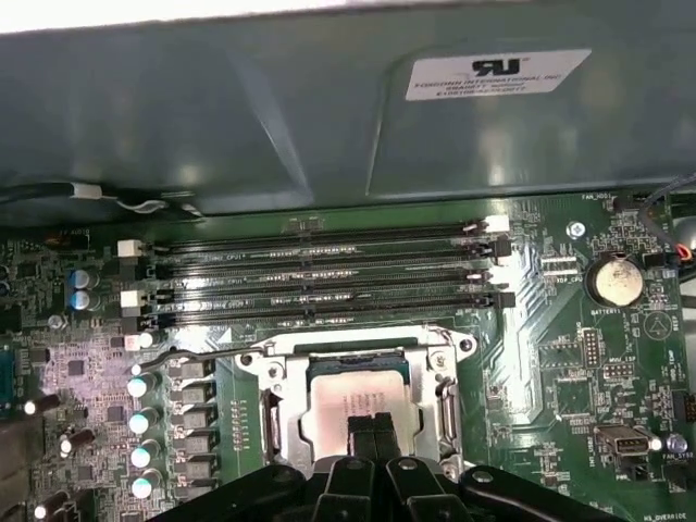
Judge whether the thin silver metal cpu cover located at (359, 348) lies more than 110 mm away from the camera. yep
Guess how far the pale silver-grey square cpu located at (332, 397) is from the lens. It's roughly 177 mm from the lens.
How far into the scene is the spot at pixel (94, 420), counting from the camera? Around 185 mm.
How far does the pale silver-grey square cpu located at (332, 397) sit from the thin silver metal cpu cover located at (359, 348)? approx 23 mm
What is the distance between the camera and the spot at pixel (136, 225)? The camera is 188 mm from the spot at pixel (136, 225).
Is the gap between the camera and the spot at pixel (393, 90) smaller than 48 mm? nope
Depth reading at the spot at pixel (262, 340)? 185 mm, roughly.
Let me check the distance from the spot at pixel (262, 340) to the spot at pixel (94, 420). Roughly 81 mm in a straight line.
